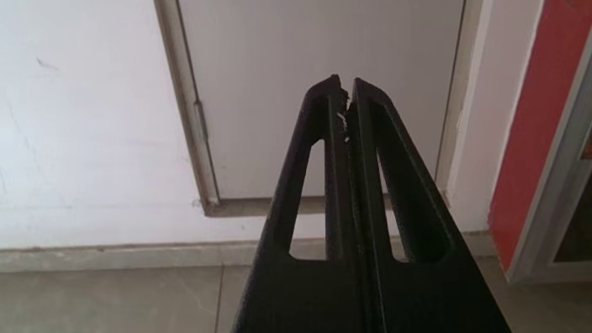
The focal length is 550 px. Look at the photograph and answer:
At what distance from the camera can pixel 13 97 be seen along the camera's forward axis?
106.3 cm

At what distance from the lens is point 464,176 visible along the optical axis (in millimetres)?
1206

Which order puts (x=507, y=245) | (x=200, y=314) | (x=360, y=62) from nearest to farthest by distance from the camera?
1. (x=360, y=62)
2. (x=507, y=245)
3. (x=200, y=314)

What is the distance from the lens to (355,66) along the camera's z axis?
3.416ft

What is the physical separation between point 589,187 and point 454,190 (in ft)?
1.07

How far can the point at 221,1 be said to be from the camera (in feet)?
3.08

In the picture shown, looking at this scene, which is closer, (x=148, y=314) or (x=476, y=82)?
(x=476, y=82)

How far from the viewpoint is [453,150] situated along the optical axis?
46.40 inches

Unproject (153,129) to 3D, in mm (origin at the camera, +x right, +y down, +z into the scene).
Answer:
(-291, -77, 1120)

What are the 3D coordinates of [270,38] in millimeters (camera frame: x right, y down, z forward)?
(-47, -237, 994)

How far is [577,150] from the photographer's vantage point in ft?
2.93

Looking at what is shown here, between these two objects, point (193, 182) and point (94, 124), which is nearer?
point (94, 124)

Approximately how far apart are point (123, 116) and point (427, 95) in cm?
61.3

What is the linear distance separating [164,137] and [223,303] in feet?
1.49

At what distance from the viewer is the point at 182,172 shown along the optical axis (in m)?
1.21

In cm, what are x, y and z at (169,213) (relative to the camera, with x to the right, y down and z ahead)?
(-29.9, 10.7, 131.0)

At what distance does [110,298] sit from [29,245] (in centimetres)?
25.4

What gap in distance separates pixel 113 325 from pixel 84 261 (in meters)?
0.19

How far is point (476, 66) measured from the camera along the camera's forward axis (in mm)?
1010

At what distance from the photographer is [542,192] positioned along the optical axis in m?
0.97

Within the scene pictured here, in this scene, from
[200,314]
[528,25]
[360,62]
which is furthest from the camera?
[200,314]

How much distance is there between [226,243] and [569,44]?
90.1 cm

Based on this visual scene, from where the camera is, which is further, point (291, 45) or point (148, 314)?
point (148, 314)
